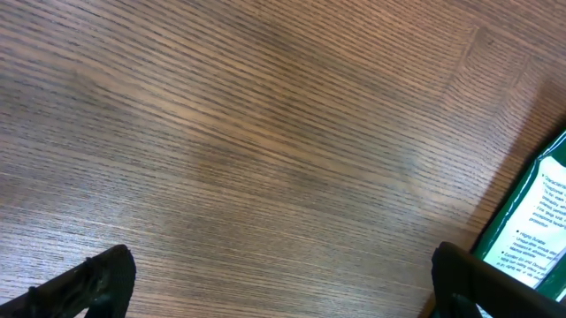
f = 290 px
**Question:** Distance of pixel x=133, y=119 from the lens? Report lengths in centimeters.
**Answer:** Around 12.7 centimeters.

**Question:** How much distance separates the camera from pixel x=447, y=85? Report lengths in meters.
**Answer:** Depth: 0.151 meters.

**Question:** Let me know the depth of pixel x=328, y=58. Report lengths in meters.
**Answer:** 0.136 meters.

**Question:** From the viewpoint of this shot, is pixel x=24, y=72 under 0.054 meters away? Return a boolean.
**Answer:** false

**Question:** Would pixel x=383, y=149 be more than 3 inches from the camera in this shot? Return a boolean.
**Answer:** true

